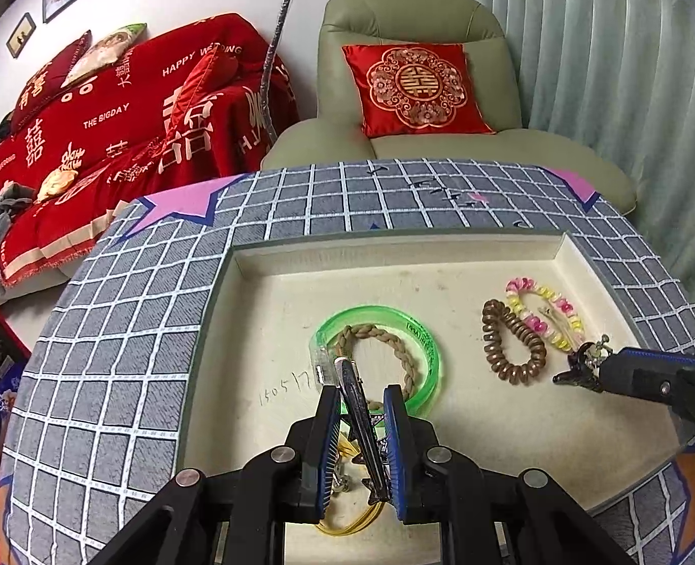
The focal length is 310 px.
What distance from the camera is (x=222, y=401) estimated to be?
0.167 meters

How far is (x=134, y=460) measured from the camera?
14.1cm

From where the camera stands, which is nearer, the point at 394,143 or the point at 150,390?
the point at 150,390

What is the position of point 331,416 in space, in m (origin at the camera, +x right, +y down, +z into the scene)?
(-0.006, 0.043, 0.095)

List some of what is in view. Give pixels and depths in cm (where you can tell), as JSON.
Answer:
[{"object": "grey checked tablecloth", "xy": [120, 322], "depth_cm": 22.8}, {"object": "silver hair clip", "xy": [359, 407], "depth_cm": 11.6}, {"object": "cream tray", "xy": [400, 256], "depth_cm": 24.4}, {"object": "braided tie", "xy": [400, 347]}, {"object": "red cushion", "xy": [416, 88], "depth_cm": 80.3}, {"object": "green bangle", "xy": [426, 341]}]

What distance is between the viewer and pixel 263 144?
753 mm

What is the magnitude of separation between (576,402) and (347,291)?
18.1 cm

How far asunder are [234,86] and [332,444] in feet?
3.507

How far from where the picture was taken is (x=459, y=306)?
21.6 centimetres

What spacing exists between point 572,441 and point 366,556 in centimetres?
13.6

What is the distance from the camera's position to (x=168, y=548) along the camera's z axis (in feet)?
0.125

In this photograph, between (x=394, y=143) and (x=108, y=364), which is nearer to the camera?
(x=108, y=364)

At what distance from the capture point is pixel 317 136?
67.4 centimetres

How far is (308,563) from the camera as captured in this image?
104mm

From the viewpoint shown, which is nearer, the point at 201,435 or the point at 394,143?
the point at 201,435

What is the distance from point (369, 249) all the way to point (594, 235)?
0.288 meters

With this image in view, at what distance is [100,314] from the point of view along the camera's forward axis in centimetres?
23.7

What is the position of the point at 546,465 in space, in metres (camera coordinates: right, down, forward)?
(0.111, 0.100, 0.127)
